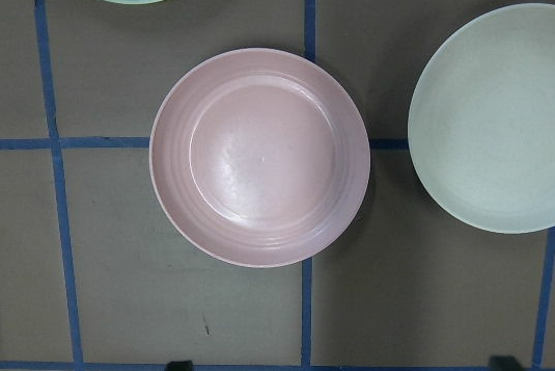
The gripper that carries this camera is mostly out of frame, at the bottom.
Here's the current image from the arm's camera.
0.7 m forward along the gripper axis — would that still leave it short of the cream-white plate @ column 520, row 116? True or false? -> false
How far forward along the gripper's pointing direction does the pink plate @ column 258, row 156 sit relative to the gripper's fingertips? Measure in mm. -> 306 mm
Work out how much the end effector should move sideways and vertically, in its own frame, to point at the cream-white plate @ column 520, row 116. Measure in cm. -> right: 18.7 cm, then up: 9.8 cm
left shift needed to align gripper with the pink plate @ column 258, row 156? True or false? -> true
